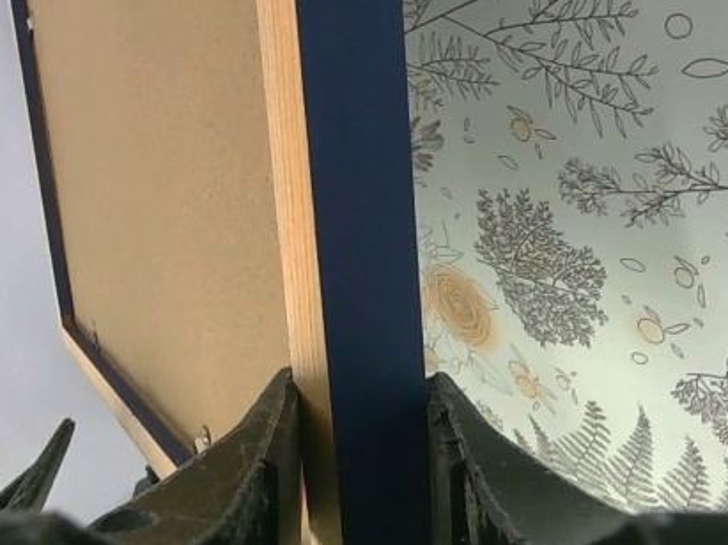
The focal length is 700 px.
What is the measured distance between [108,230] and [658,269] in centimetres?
23.6

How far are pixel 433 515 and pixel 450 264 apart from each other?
0.170 meters

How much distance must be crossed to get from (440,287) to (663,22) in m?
0.158

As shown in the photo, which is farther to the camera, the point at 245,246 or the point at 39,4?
the point at 39,4

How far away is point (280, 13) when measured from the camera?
115 mm

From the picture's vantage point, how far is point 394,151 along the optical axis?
12.0cm

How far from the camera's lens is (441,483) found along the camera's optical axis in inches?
3.82

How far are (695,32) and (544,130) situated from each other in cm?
5.6

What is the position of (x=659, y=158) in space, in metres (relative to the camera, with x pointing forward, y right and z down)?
(0.175, 0.075, -0.029)

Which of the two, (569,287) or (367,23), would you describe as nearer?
(367,23)

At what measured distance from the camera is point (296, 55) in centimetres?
11.3

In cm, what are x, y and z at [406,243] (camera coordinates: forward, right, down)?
(12.2, 0.8, -0.5)

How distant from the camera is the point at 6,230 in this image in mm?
799

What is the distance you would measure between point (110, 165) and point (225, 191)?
133 millimetres

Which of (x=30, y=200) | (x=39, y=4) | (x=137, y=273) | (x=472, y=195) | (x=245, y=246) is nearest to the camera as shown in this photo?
(x=245, y=246)

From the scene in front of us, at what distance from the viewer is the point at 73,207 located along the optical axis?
0.386m

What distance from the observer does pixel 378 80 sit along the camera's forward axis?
0.117 m

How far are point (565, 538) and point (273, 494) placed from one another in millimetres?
35

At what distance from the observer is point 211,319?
208 mm

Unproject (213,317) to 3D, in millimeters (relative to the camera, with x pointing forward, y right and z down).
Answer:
(208, -45, 14)

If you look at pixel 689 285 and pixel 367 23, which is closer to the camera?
pixel 367 23

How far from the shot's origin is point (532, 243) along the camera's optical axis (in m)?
0.233

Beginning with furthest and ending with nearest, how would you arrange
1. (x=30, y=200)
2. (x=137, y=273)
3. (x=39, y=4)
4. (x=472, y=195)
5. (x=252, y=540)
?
(x=30, y=200)
(x=39, y=4)
(x=137, y=273)
(x=472, y=195)
(x=252, y=540)
